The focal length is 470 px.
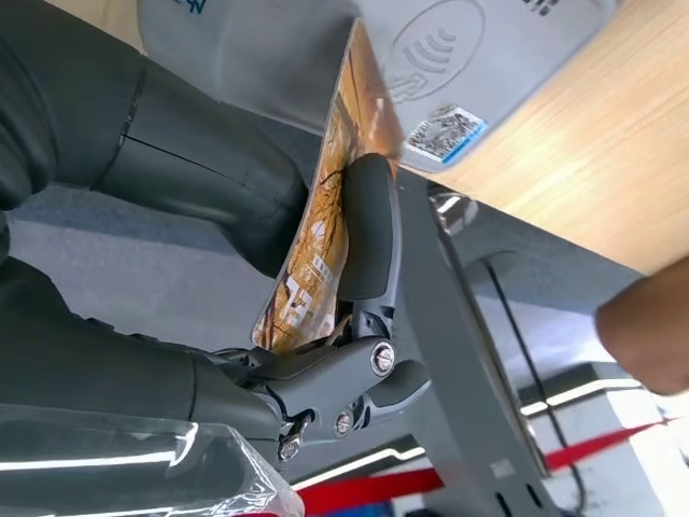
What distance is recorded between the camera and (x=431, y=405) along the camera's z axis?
1.016 m

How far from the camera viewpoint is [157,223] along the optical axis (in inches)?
55.96

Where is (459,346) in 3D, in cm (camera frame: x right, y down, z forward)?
(27.6, 21.2, 112.3)

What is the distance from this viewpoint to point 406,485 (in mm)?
974

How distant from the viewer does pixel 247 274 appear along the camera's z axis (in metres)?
1.777

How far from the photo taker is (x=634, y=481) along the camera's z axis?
445.7 cm

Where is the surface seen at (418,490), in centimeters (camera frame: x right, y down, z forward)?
(15.6, 49.1, 97.6)

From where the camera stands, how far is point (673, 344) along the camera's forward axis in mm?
443

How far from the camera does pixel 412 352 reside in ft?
3.549

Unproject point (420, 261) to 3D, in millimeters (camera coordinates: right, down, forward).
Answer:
(201, 7, 1238)

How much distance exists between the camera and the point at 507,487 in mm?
942

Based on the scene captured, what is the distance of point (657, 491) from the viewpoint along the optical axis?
14.330 feet

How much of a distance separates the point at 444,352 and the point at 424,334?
0.201 ft

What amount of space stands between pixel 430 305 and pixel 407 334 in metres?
0.106
